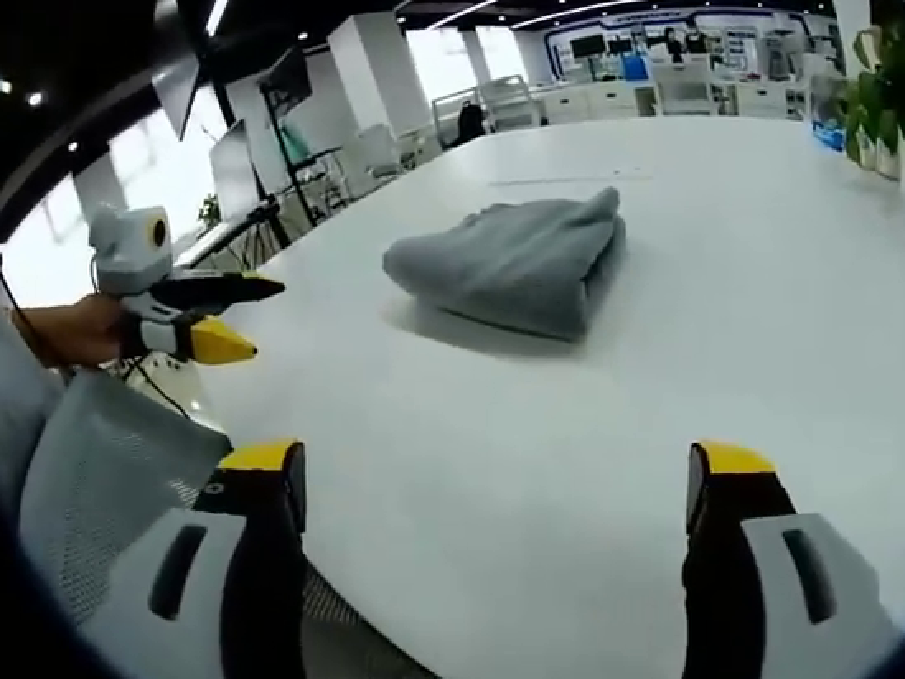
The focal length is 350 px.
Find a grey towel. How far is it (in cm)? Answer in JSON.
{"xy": [521, 266], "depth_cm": 25.3}
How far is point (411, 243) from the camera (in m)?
0.314
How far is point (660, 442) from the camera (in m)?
0.158
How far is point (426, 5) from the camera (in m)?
4.110
